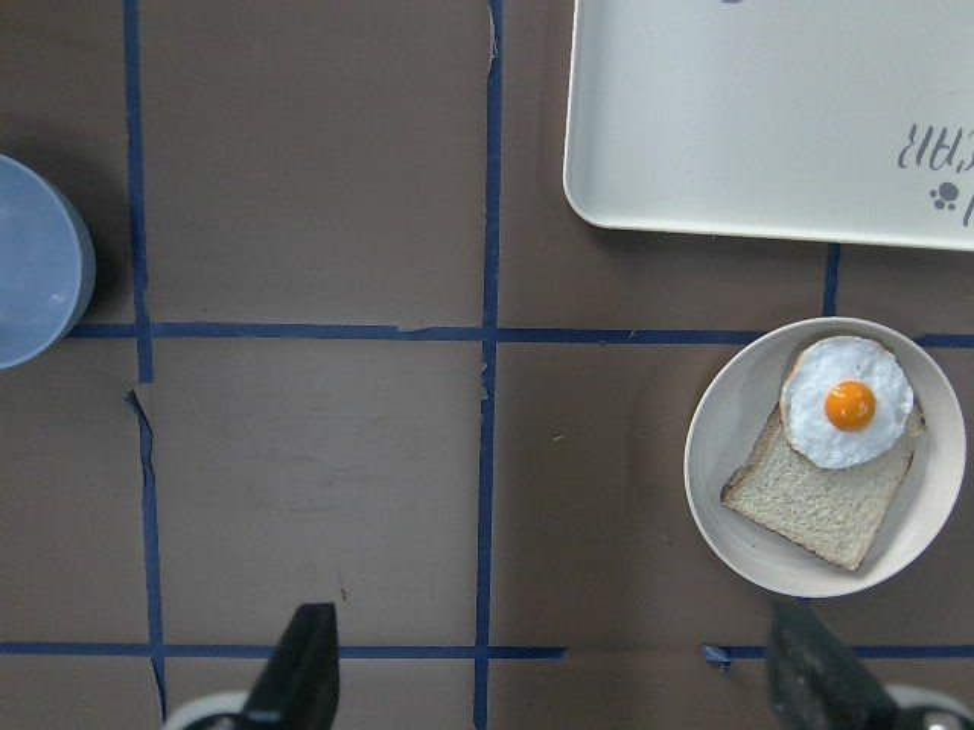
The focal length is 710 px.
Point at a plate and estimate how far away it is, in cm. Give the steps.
Location: (735, 406)
Opposite edges: (825, 318), (825, 596)
Apparent size = 596 − 318 = 278 px
Actual size ≈ 19.8 cm
Distance = focal length × actual size / apparent size = 710 × 19.8 / 278 = 50.6 cm
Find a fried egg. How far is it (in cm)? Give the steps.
Location: (846, 394)
Opposite edges: (781, 402), (912, 402)
Apparent size = 912 − 781 = 131 px
Actual size ≈ 9.1 cm
Distance = focal length × actual size / apparent size = 710 × 9.1 / 131 = 49.3 cm
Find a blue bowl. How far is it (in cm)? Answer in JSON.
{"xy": [46, 242], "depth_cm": 47.1}
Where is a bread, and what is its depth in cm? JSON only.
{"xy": [830, 510], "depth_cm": 49.7}
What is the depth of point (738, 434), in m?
0.505
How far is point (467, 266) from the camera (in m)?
0.488
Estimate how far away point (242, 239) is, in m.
0.481
